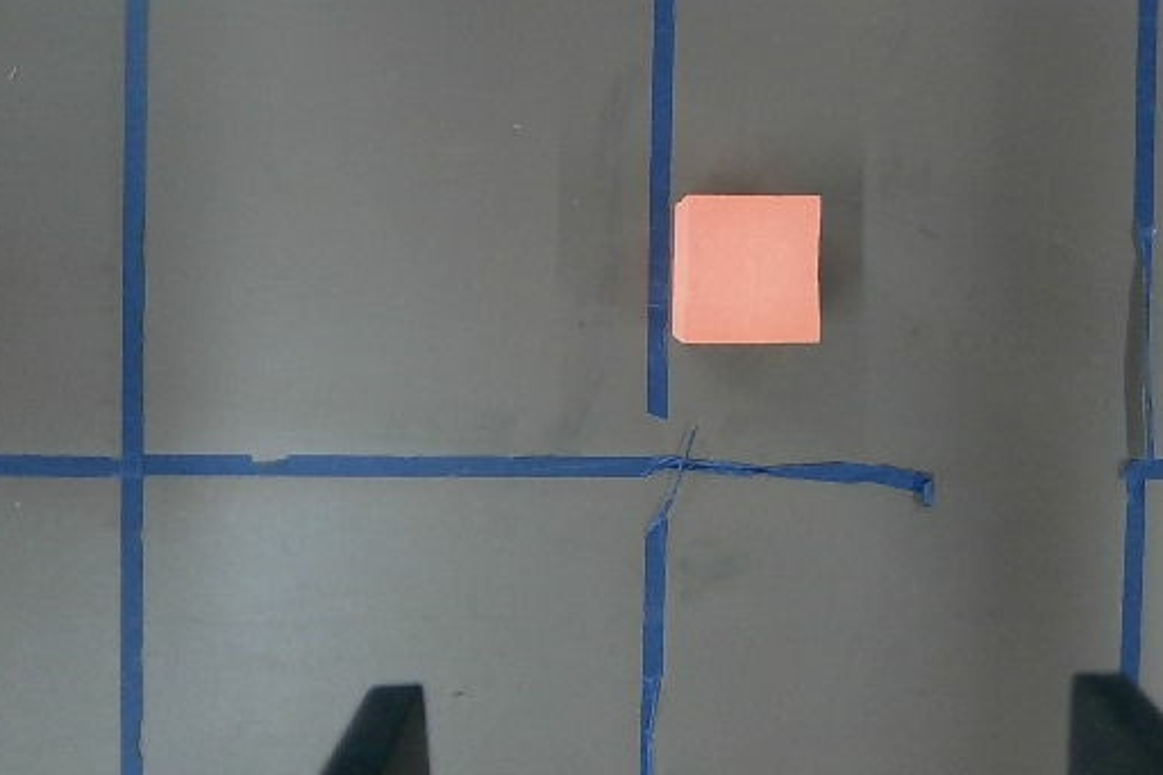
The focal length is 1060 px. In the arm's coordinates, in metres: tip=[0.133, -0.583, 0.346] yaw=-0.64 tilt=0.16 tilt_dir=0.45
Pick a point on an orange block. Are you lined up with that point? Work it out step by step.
Orange block: at (746, 251)
Going straight down, the gripper lands at: (644, 471)
Error right in the image ≈ 0.042 m
Error up in the image ≈ 0.099 m
Image right, in the arm's axes = (cos(yaw), sin(yaw)) = (cos(-0.64), sin(-0.64)) = (0.802, -0.597)
Image up, in the arm's axes = (-sin(yaw), cos(yaw)) = (0.597, 0.802)
Move = error right · image right + error up · image up = 0.042 · (0.802, -0.597) + 0.099 · (0.597, 0.802) = (0.093, 0.054) m
Goal = tip + move = (0.133, -0.583) + (0.093, 0.054) = (0.226, -0.529) m
Length of the move = √(0.093² + 0.054²) = 0.108 m
Lined up (within 0.02 m)? 0.108 ≥ 0.02, so no
